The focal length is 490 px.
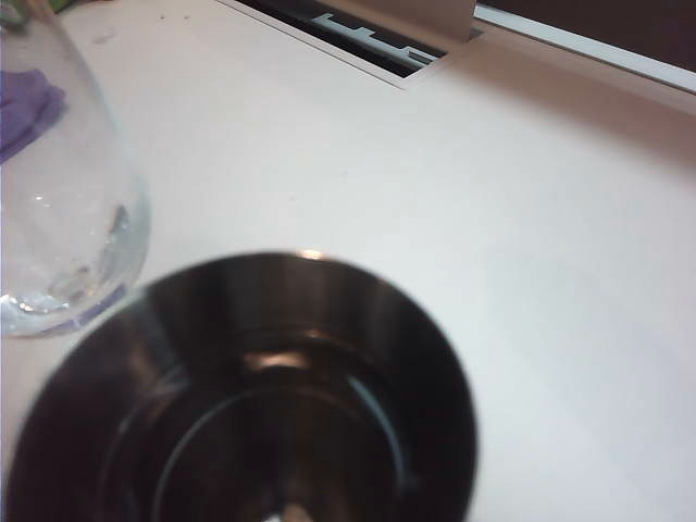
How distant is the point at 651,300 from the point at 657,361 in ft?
0.130

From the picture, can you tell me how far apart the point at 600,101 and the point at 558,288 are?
208mm

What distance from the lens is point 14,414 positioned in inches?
10.06

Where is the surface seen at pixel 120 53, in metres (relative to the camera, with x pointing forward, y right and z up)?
(0.525, -0.247, 0.217)

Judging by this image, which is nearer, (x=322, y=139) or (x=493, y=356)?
(x=493, y=356)

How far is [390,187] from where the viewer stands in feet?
1.163

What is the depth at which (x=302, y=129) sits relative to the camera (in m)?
0.409

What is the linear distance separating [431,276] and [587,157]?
0.534 feet

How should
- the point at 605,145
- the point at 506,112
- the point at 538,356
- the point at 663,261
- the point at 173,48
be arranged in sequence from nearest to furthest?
1. the point at 538,356
2. the point at 663,261
3. the point at 605,145
4. the point at 506,112
5. the point at 173,48

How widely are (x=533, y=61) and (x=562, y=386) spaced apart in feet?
1.081

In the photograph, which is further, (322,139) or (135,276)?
(322,139)

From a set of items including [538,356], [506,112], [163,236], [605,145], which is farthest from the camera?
[506,112]

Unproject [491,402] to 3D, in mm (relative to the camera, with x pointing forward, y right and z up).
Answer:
(244, 67, -70)

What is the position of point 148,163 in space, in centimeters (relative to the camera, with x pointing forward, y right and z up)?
(39.2, -16.2, 7.6)

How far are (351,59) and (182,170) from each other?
20.7 centimetres

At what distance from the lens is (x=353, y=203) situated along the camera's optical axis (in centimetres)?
34.6

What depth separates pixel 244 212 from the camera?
347 mm

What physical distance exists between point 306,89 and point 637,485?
38.5 centimetres

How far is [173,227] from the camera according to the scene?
0.341m

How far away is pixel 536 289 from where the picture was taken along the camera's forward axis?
0.286 meters

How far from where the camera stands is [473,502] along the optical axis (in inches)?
8.45

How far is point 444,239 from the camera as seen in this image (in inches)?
12.48

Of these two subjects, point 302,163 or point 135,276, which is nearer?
point 135,276
